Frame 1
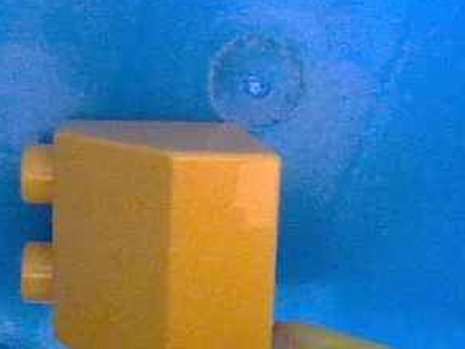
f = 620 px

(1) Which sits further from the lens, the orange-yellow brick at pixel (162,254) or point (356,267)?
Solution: I'd go with point (356,267).
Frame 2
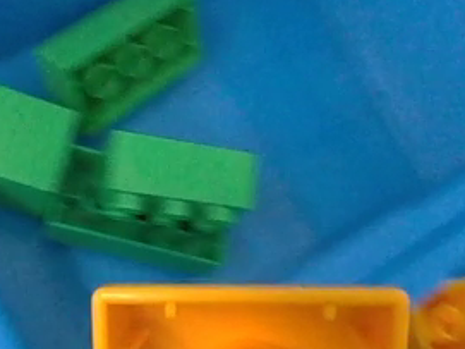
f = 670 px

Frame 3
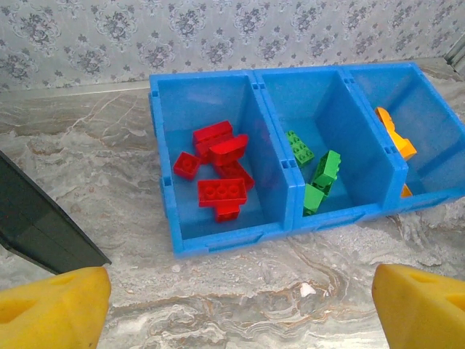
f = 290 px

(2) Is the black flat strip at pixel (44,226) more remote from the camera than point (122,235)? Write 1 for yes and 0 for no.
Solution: 0
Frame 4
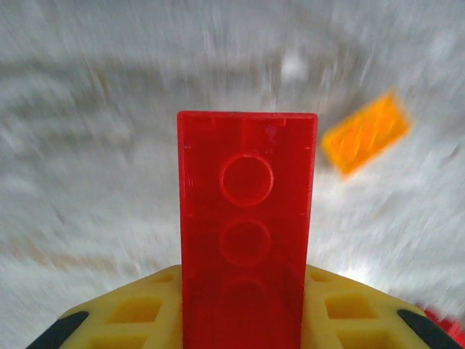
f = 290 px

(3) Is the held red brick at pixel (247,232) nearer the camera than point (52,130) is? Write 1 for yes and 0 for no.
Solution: 1
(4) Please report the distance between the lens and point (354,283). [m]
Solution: Around 0.076 metres.
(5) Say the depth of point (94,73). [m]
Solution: That's 0.188 metres.
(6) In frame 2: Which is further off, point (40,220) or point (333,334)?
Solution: I'd go with point (40,220).
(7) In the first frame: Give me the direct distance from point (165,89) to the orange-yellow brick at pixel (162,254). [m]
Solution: Roughly 0.033 metres.
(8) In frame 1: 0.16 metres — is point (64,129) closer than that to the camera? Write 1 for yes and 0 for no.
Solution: 1
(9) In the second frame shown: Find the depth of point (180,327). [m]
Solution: Approximately 0.071 metres.
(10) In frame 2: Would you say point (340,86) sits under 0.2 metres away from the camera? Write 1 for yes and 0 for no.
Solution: 0
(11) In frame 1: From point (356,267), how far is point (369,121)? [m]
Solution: Roughly 0.025 metres.
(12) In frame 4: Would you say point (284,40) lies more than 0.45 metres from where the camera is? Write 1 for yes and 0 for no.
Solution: 0
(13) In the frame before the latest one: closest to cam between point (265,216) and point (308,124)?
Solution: It's point (265,216).
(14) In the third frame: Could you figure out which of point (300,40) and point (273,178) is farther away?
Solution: Farther: point (300,40)
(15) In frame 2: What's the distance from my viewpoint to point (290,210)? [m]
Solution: Estimated at 0.295 metres.
